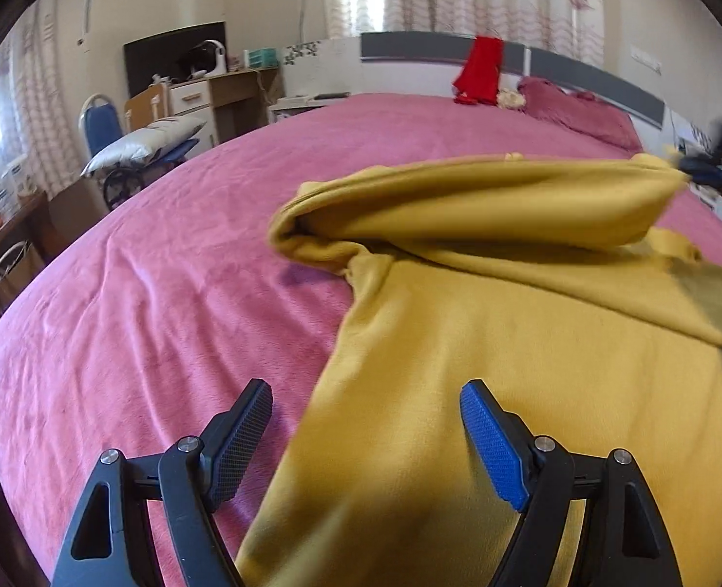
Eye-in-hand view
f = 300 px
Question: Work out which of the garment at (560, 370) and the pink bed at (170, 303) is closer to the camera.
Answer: the garment

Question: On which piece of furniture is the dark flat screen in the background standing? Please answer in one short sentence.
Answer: The dark screen is standing on a wooden desk.

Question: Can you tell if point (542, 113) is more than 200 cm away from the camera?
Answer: no

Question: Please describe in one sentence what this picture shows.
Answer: The picture shows a two-fingered gripper in front of a yellow garment spread on a bed with a pink cover, with a desk, a chair and patterned curtains in the background.

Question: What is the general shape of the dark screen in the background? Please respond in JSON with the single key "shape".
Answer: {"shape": "rectangular"}

